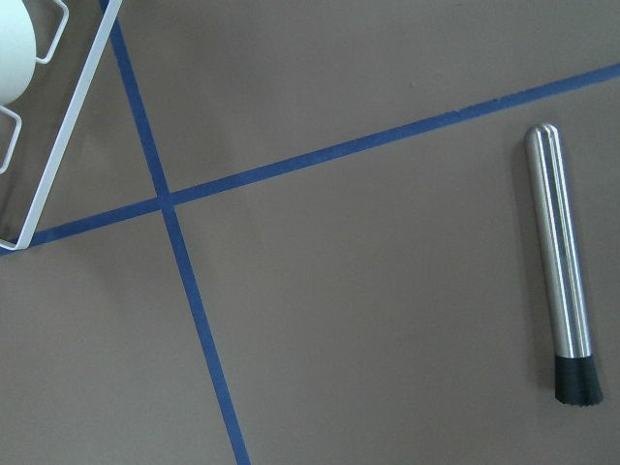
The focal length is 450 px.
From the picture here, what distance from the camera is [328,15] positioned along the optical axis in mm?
344

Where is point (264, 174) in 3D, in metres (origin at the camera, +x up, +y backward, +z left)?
(0.046, -0.345, 0.035)

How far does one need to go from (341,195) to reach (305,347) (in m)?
0.121

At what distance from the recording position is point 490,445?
1.166ft

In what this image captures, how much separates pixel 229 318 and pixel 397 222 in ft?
0.491

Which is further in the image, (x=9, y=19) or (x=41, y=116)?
(x=41, y=116)

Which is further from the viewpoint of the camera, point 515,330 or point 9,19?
point 515,330

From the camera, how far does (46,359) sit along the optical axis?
34.3cm

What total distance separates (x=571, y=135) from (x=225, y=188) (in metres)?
0.272

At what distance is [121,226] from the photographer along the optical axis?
13.50 inches

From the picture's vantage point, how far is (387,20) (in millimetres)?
345

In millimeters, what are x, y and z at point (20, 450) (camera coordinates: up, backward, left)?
(-166, -344, 223)

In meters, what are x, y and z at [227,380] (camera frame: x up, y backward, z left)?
(-0.112, -0.348, 0.064)

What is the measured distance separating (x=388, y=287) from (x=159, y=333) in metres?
0.180

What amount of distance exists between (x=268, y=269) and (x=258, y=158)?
3.38 inches

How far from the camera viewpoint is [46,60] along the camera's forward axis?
1.097 ft

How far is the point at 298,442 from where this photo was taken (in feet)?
1.151

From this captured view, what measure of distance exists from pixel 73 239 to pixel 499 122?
339mm

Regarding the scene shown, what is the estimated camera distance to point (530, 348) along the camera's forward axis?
0.355 meters

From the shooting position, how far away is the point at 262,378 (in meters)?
0.349
